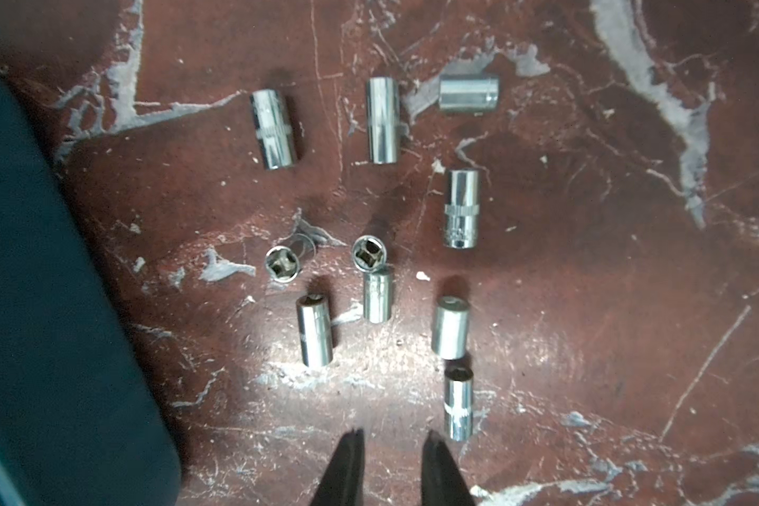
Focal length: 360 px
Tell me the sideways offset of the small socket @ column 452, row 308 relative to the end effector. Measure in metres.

Compared with the fingertips, the small socket @ column 452, row 308 sits off to the side by 0.023 m to the right.

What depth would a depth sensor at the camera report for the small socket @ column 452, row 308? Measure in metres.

The estimated depth of the small socket @ column 452, row 308 from the camera is 0.134 m.

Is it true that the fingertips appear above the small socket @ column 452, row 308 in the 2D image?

No.

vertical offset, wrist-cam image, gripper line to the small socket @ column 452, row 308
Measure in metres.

The vertical component of the small socket @ column 452, row 308's offset from the gripper axis, in the wrist image, is 0.008 m up.

